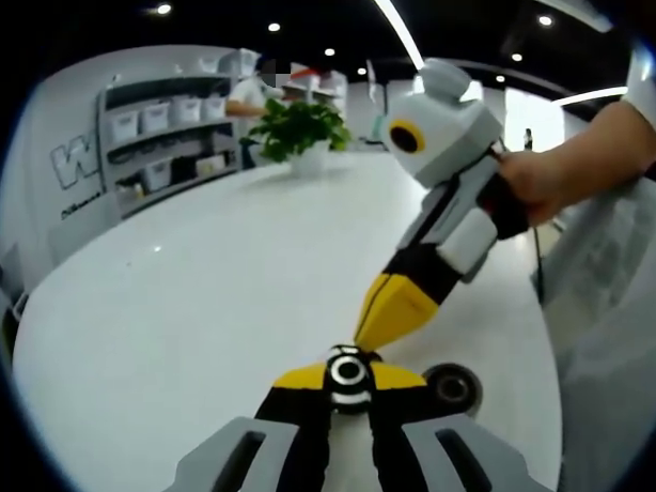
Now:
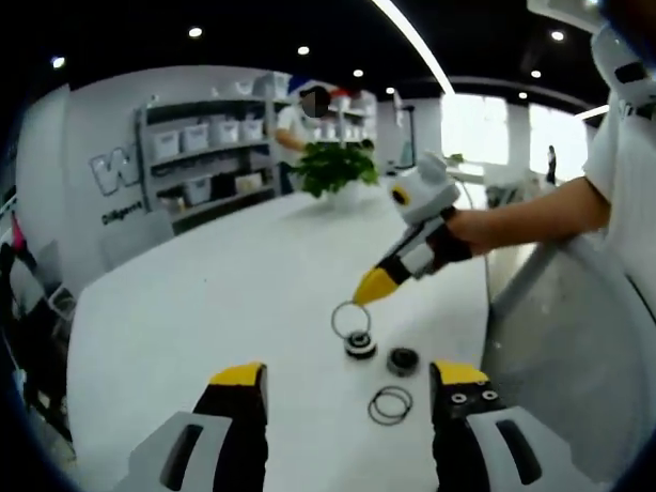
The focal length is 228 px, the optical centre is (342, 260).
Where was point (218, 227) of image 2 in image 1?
[166, 205]
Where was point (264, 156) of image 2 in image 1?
[227, 137]
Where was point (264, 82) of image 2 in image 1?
[230, 59]
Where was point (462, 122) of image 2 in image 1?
hidden
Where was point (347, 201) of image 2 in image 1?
[314, 168]
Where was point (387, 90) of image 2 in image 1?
[359, 71]
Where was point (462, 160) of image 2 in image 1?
hidden
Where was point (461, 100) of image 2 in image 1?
hidden
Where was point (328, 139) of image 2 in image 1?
hidden
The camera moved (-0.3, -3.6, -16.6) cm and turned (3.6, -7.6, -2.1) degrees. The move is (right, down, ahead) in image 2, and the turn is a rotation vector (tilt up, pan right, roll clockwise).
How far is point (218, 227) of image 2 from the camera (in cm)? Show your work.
Match in image 1: (166, 205)
Lens distortion: too large to triangulate
Depth: about 90.6 cm
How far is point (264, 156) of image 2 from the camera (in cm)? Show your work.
Match in image 1: (227, 137)
Lens distortion: too large to triangulate
Depth: about 274.5 cm
